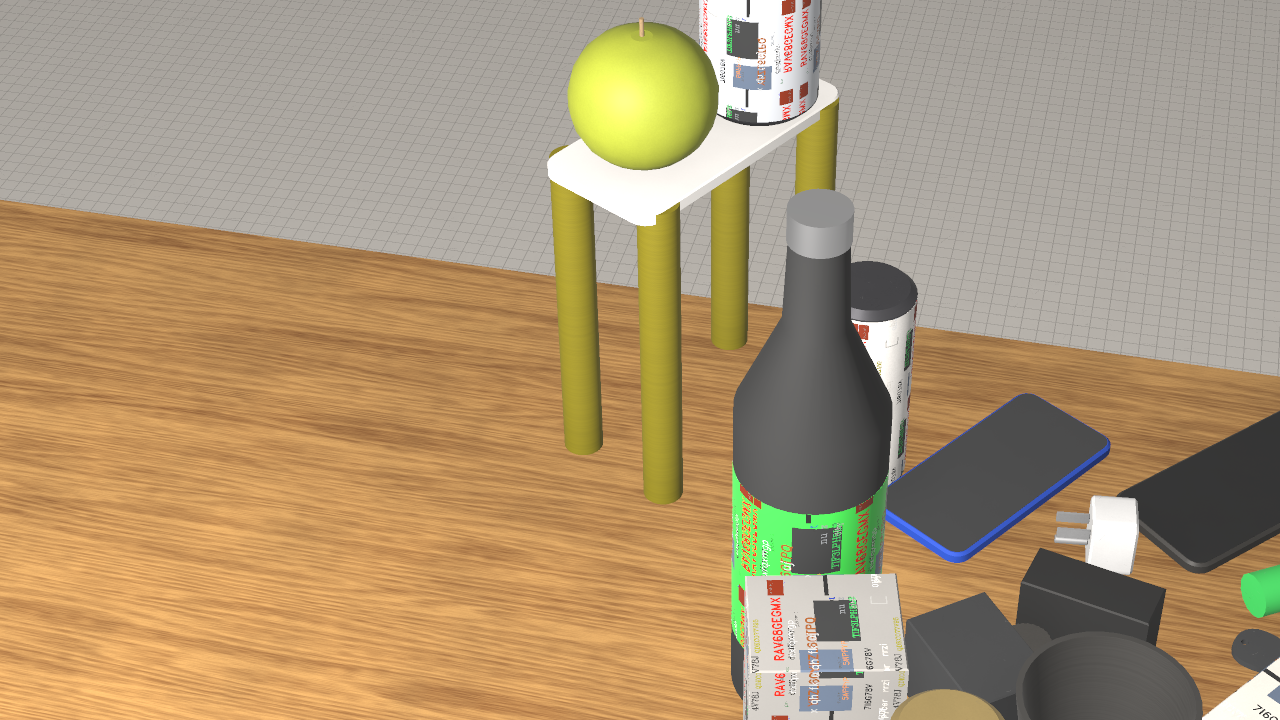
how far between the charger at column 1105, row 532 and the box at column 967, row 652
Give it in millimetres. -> 138 mm
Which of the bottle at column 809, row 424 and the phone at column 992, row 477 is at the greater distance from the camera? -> The phone
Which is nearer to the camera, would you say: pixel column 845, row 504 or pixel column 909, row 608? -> Pixel column 845, row 504
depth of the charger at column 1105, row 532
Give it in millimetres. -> 1196 mm
